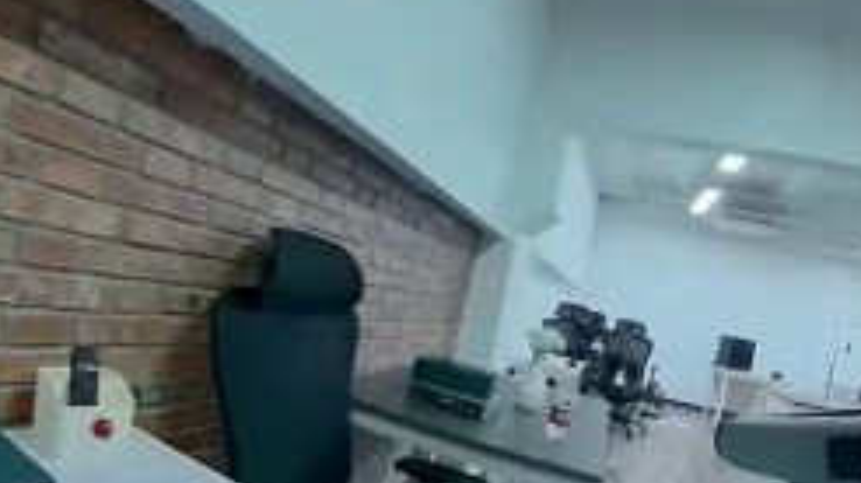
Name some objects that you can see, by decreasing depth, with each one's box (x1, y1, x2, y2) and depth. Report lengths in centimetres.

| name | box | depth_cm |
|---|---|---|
| black office chair | [546, 301, 598, 360] | 475.9 |
| black office chair | [592, 332, 654, 438] | 473.6 |
| dark green box | [410, 357, 497, 416] | 150.3 |
| white emergency stop box | [28, 364, 136, 466] | 60.0 |

